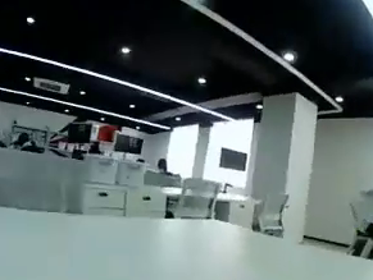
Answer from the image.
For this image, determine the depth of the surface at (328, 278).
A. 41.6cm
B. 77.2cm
A.
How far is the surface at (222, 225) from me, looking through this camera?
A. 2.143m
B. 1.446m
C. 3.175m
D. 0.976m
D.
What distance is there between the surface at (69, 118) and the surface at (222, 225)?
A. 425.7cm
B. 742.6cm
B.
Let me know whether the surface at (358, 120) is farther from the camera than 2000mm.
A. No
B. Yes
B.
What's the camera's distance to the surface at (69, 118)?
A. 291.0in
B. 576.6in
A.
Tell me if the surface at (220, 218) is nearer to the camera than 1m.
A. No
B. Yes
A.
